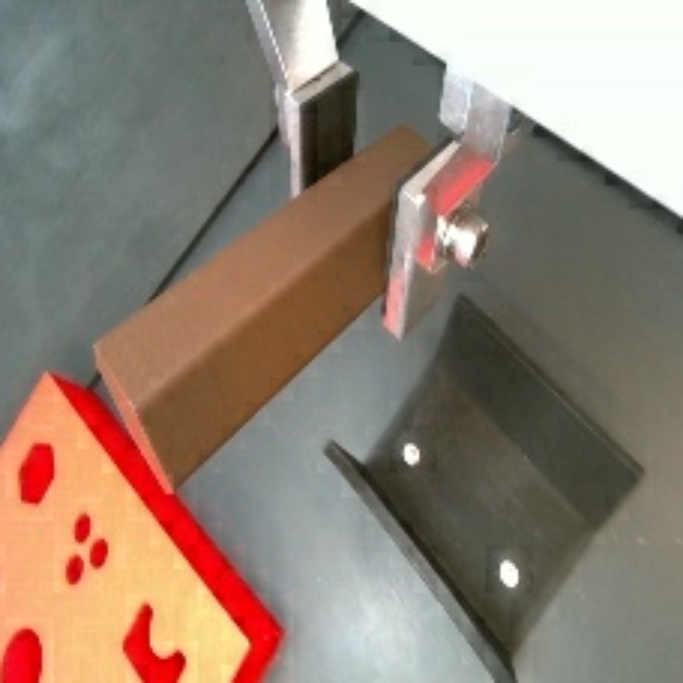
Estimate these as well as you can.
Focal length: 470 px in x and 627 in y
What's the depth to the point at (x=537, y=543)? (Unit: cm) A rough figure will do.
27
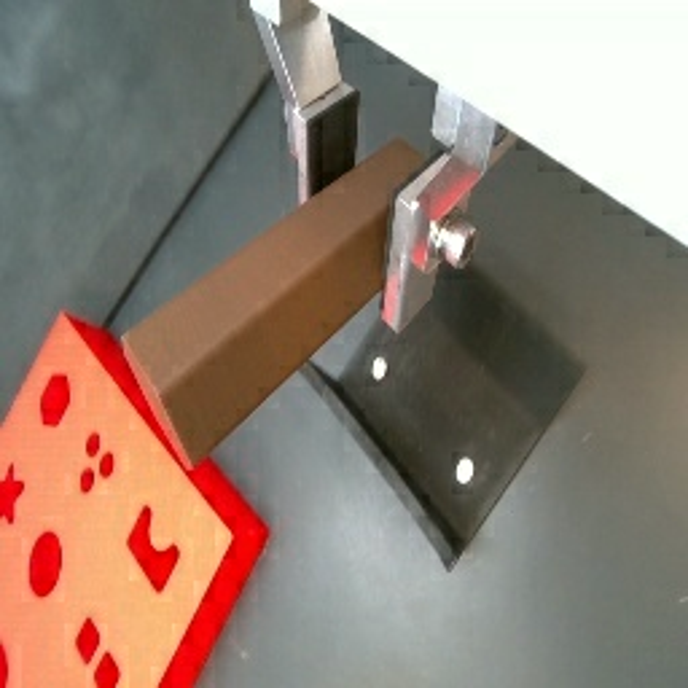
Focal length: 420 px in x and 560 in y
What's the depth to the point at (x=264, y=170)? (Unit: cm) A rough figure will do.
38
